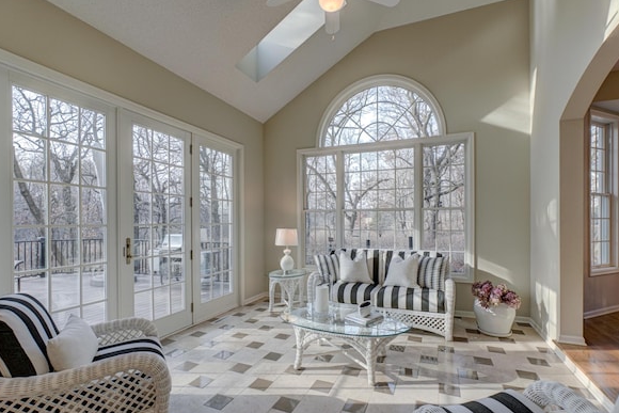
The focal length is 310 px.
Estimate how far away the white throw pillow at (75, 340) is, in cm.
153.6
